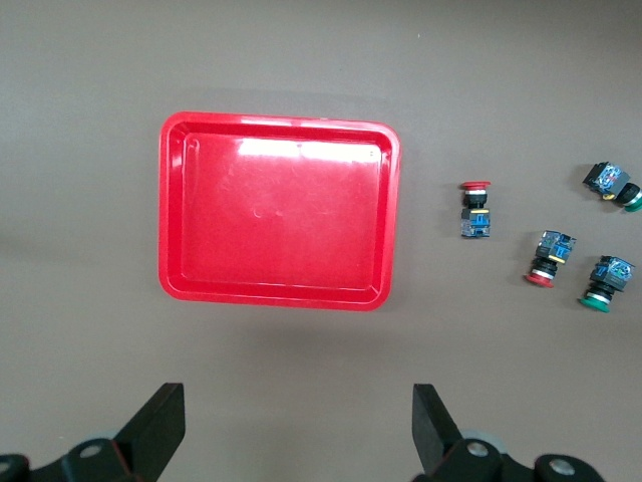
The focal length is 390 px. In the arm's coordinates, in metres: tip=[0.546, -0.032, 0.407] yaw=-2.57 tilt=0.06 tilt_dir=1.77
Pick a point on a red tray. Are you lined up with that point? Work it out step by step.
Red tray: at (279, 205)
Where the gripper would land: (323, 247)
Gap right in the image: about -0.063 m
Gap up in the image: about 0.062 m
Image right, in the arm's axes = (cos(yaw), sin(yaw)) = (cos(-2.57), sin(-2.57)) = (-0.841, -0.541)
Image up, in the arm's axes = (-sin(yaw), cos(yaw)) = (0.541, -0.841)
Move = gap right * image right + gap up * image up = -0.063 * (-0.841, -0.541) + 0.062 * (0.541, -0.841) = (0.087, -0.018) m
Target = tip + move = (0.546, -0.032) + (0.087, -0.018) = (0.633, -0.050) m
Distance to move = sqrt(0.087^2 + (-0.018)^2) = 0.089 m
Lined up (within 0.02 m)? 0.089 >= 0.02, so no
